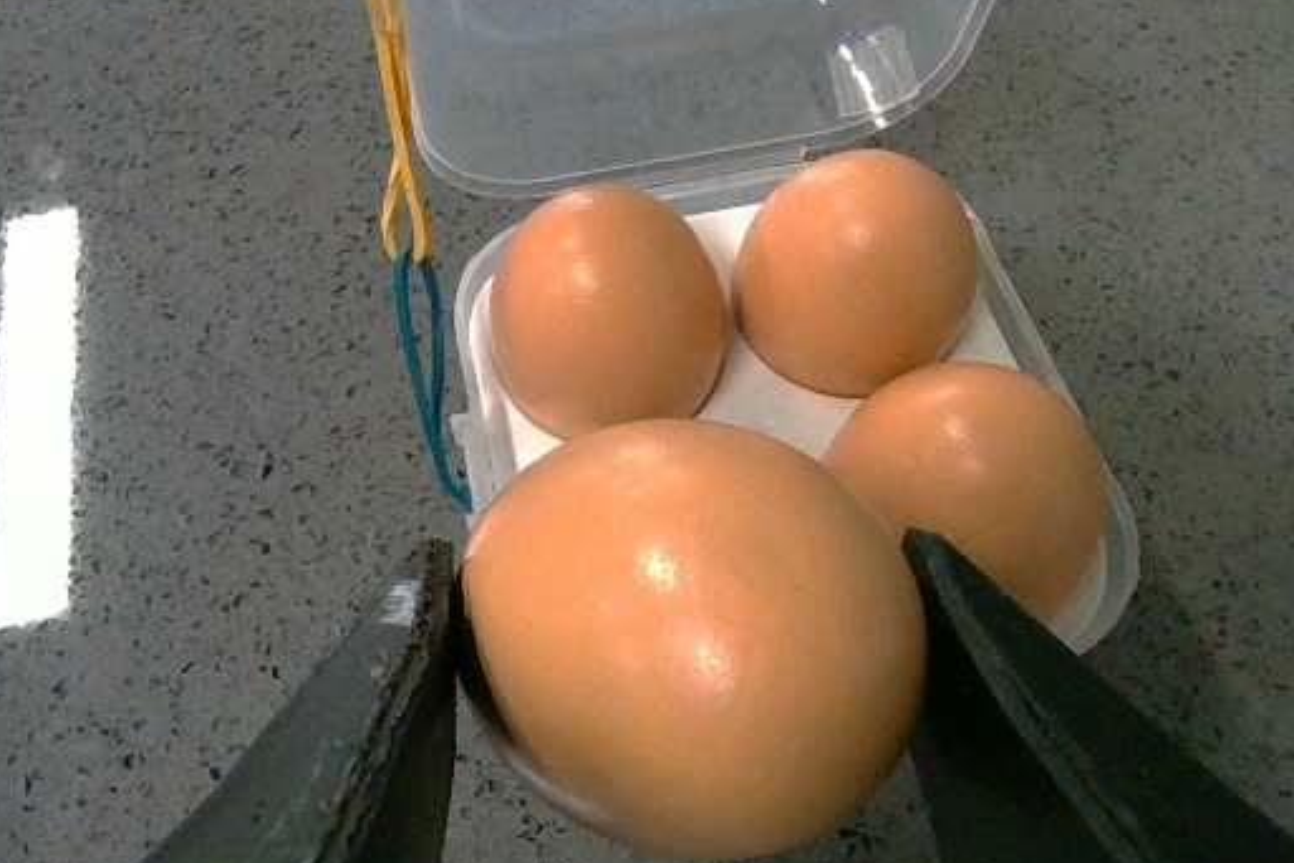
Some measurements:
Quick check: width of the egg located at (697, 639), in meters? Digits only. 0.041
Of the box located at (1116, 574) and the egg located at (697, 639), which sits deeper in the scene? box
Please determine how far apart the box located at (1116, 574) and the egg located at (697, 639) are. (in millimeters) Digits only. 100
